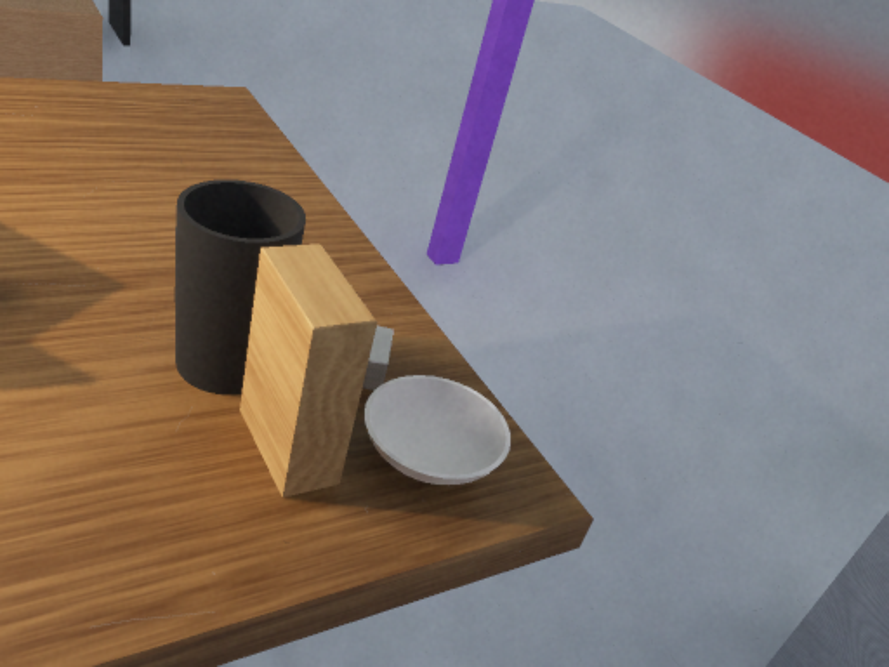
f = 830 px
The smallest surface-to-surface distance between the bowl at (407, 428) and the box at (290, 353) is 20mm.
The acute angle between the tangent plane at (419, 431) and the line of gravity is 90 deg.
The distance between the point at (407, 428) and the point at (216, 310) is 135mm.
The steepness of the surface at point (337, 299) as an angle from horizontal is 0 deg.
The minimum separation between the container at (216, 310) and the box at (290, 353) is 9mm.
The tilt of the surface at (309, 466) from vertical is 0 deg.
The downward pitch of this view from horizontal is 34 deg.
